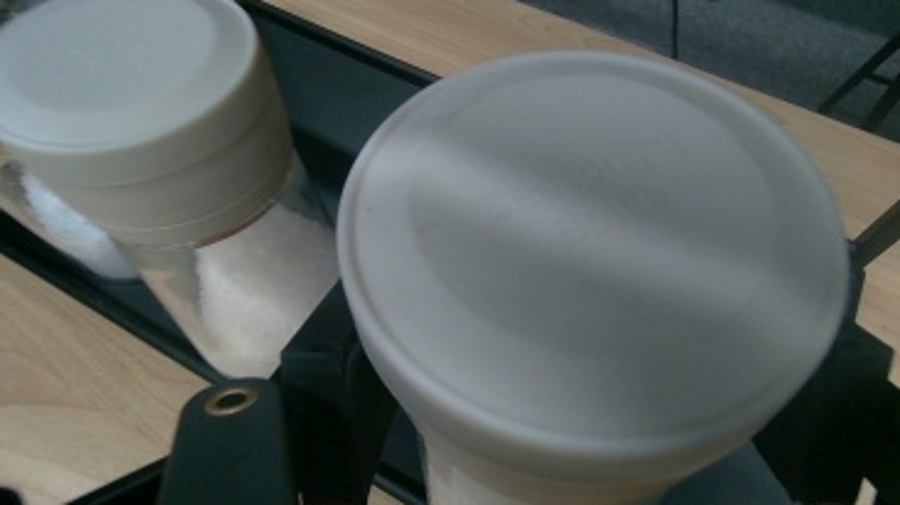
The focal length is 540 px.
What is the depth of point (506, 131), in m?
0.071
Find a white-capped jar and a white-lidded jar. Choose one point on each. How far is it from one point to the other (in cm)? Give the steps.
White-capped jar: pixel (35, 213), depth ≈ 19.0 cm
White-lidded jar: pixel (134, 109), depth ≈ 10.8 cm
Difference in the image plane ≈ 9.4 cm
Depth difference = 19.0 - 10.8 = 8.2 cm
Straight-line distance = √(difference in the image plane² + depth difference²) = √(9.4² + 8.2²) = 12.5 cm
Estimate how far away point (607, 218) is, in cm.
6.4
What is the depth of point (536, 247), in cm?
6.1
